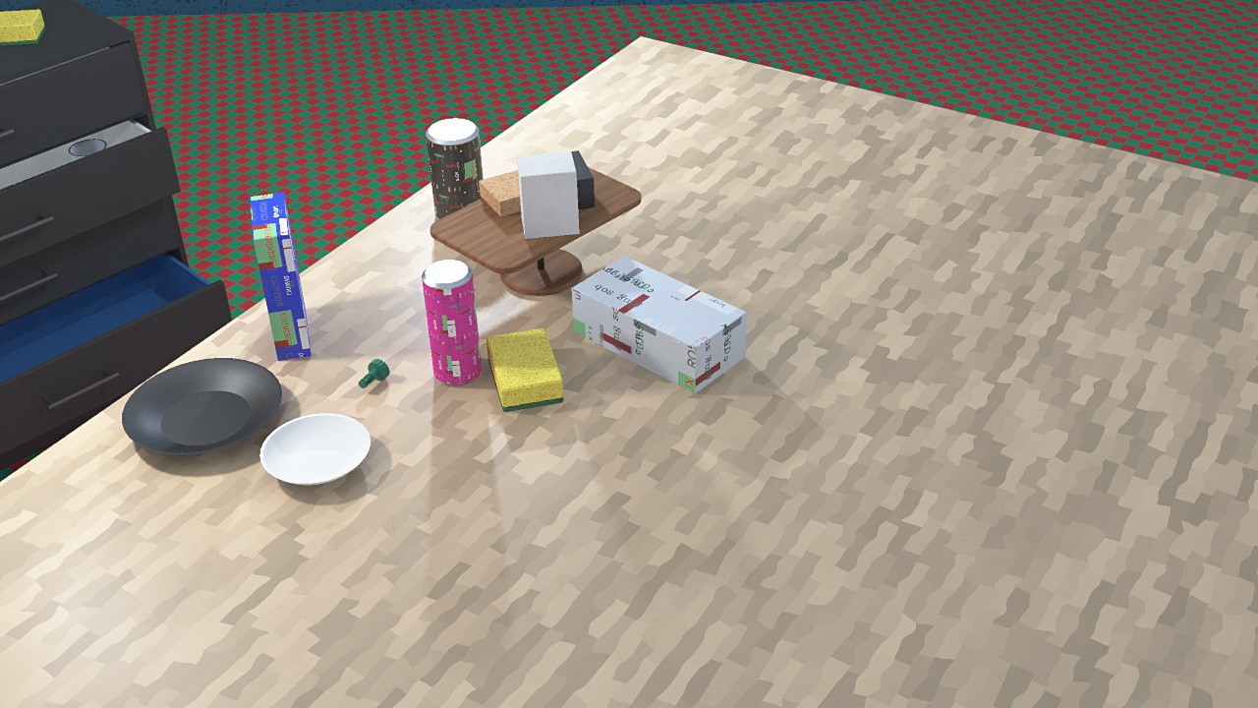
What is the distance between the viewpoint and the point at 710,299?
5.254 feet

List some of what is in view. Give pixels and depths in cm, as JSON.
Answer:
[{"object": "box", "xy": [280, 275], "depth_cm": 156.6}, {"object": "bolt", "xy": [374, 373], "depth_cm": 158.0}]

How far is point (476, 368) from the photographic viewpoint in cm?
158.1

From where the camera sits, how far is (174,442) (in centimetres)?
151.0

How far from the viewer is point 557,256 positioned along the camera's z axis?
70.04 inches

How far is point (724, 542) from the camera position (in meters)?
1.378

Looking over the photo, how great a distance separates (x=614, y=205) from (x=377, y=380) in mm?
352

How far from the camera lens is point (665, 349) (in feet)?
5.127

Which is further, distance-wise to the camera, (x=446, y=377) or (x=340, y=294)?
(x=340, y=294)

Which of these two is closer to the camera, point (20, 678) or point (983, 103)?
point (20, 678)

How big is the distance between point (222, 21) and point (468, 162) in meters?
2.984

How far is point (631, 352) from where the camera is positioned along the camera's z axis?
1.606m

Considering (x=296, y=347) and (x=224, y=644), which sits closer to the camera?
(x=224, y=644)

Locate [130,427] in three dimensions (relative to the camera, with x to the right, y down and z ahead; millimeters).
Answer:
(-518, 76, 1506)

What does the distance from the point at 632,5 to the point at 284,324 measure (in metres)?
3.124

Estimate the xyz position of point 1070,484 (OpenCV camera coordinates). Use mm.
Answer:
(437, 129, 1435)

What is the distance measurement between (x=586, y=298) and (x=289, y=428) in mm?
353

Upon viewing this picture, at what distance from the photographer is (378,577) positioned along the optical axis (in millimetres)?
1350
